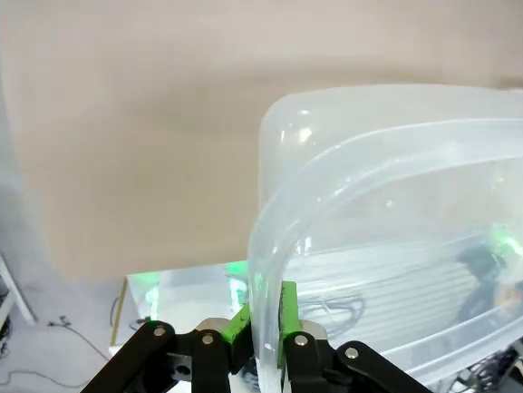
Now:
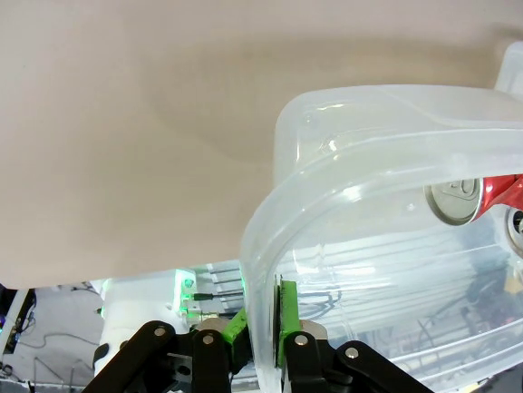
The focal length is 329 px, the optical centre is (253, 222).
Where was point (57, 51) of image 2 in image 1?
[242, 36]
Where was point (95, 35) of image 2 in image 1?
[279, 35]
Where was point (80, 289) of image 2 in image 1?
[57, 326]
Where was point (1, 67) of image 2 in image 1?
[176, 31]
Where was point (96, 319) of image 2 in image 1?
[68, 359]
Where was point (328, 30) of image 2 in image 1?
[425, 75]
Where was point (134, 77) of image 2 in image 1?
[301, 77]
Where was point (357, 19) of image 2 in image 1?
[440, 71]
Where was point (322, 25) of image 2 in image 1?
[422, 71]
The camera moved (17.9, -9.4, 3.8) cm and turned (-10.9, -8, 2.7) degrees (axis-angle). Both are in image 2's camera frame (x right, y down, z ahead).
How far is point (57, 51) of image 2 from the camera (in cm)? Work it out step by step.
Same point in image 1: (242, 36)
Lens distortion: too large to triangulate
Estimated depth ≈ 21.1 cm
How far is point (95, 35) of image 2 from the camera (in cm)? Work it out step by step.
Same point in image 1: (279, 35)
Lens distortion: too large to triangulate
Estimated depth ≈ 20.9 cm
